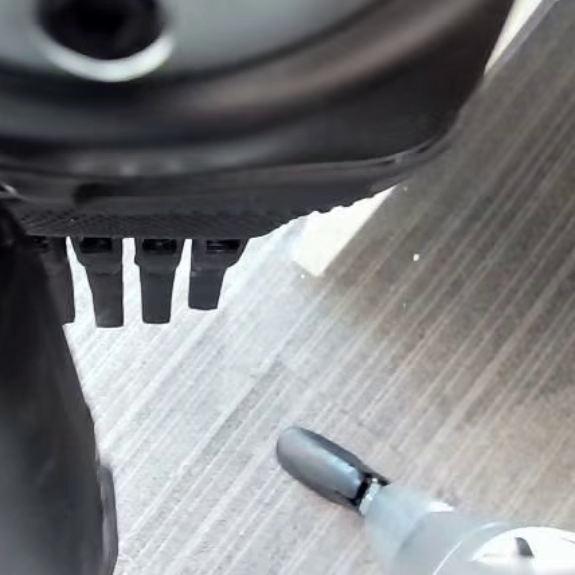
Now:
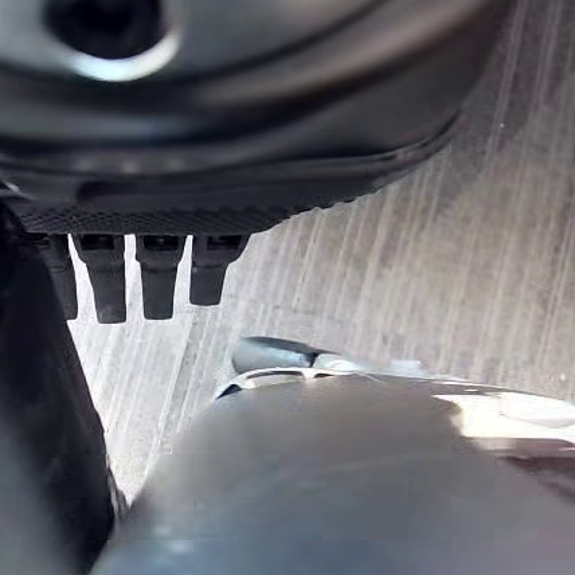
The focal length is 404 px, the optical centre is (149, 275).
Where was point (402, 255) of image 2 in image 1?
[487, 418]
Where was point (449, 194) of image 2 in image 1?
[556, 378]
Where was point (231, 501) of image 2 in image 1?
out of view
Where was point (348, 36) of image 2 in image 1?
moved
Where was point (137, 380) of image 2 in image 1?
[175, 419]
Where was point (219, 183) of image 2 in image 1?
on the gripper
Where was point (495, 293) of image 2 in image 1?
[558, 494]
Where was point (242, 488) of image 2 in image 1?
out of view
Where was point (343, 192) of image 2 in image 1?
on the gripper
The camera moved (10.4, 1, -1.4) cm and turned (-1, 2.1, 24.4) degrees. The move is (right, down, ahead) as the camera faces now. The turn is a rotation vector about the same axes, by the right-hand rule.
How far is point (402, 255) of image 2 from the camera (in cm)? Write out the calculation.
Match in image 1: (487, 418)
Lens distortion: small
Without the rotation = (487, 418) rotated by (1, -2.1, -24.4) degrees = (488, 262)
Disparity in x = 488 − 402 = 86 px
Pixels from centre = 488 − 149 = 339 px
Depth = (focal length × move right − pixels from centre × move ahead) ÷ disparity = (404 × 10.4 − 339 × (-1.4)) ÷ 86 = (4201.6 − (-474.6)) ÷ 86 = 4676.2 ÷ 86 = 54.4 cm
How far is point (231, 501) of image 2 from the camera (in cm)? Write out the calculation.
Match in image 1: out of view, so can't triangulate
Depth ≈ 6.7 cm
